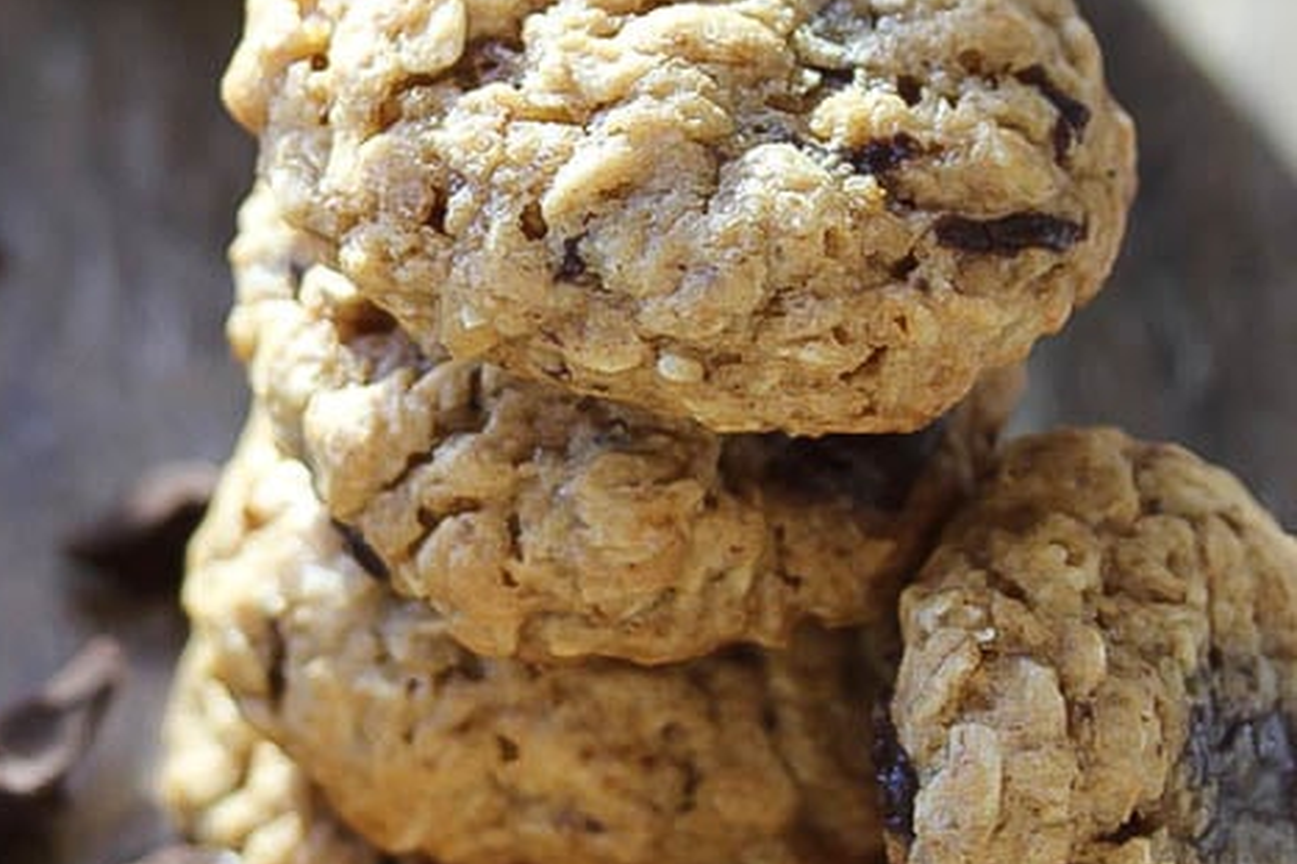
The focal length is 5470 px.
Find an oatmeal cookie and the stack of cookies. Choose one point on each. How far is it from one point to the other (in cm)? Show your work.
Oatmeal cookie: at (690, 98), depth ≈ 35.7 cm
Stack of cookies: at (620, 395), depth ≈ 35.9 cm
Gap in the image plane ≈ 2.0 cm
Depth gap = 35.9 − 35.7 = 0.2 cm
Distance = √(gap in the image plane² + depth gap²) = √(2.0² + 0.2²) = 2.0 cm
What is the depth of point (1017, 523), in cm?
37.0
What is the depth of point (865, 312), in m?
0.352
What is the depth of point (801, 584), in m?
0.371
